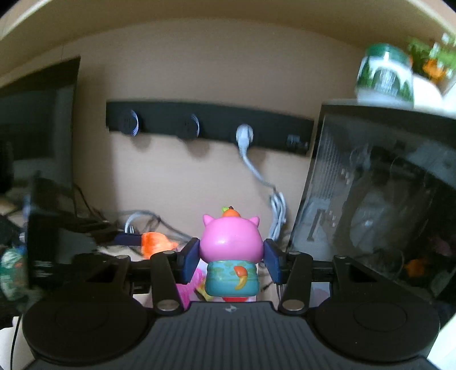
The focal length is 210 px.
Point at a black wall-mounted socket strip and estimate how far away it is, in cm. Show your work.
Pixel: (208, 126)
Opposite edges: (207, 139), (211, 103)
Size in pixels = sqrt((211 - 207)^2 + (139 - 103)^2) = 36 px
Actual size ≈ 7.6 cm
Distance = focal length * actual size / size in pixels = 210 * 7.6 / 36 = 44.3 cm
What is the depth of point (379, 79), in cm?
16.4
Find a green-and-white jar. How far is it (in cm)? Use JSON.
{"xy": [383, 75], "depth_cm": 15.9}
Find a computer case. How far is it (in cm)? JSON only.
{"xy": [379, 205], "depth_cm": 19.6}
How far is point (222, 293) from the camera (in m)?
0.112
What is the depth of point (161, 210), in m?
0.536
